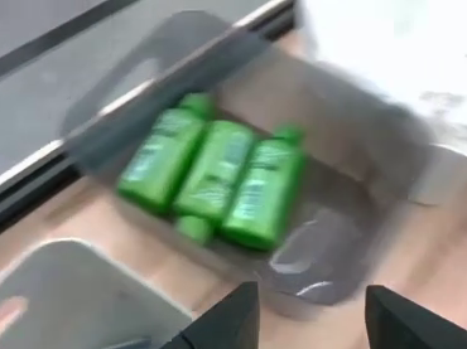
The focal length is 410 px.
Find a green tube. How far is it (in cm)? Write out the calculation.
Pixel: (159, 166)
Opposite edges: (148, 137), (192, 160)
Size in pixels = sqrt((192 - 148)^2 + (160 - 137)^2) = 50 px
True size: about 3.5 cm
Depth = focal length * true size / size in pixels = 410 * 3.5 / 50 = 28.7 cm
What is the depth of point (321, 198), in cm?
31.5
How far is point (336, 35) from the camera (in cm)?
31.3
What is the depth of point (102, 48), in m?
1.395
